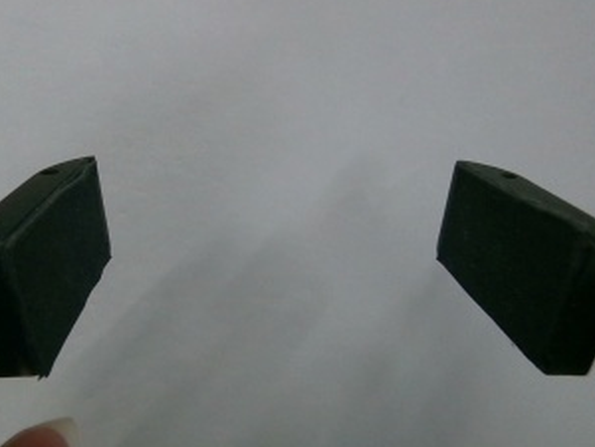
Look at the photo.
(1) depth check: the spot at column 326, row 104 vs the spot at column 336, row 398, which is farther
[a] the spot at column 336, row 398 [b] the spot at column 326, row 104
Solution: [b] the spot at column 326, row 104
(2) checking depth order, the spot at column 312, row 229 or the spot at column 60, row 247 nearer the camera?
[a] the spot at column 312, row 229 [b] the spot at column 60, row 247
Solution: [b] the spot at column 60, row 247
(3) Is the spot at column 155, row 291 less than 7.7 inches out from the lens?
[a] No [b] Yes
Solution: [b] Yes
(4) How far does the camera sit from the spot at column 447, row 402?
[a] 7 inches [b] 5 inches
Solution: [b] 5 inches
(5) what depth is the spot at column 300, row 265 at
[a] 10 inches [b] 5 inches [c] 7 inches [d] 4 inches
Solution: [b] 5 inches
(6) Based on this photo, what's the distance between the spot at column 312, row 229 and the spot at column 326, row 104?
[a] 6 inches [b] 2 inches [c] 3 inches
Solution: [b] 2 inches
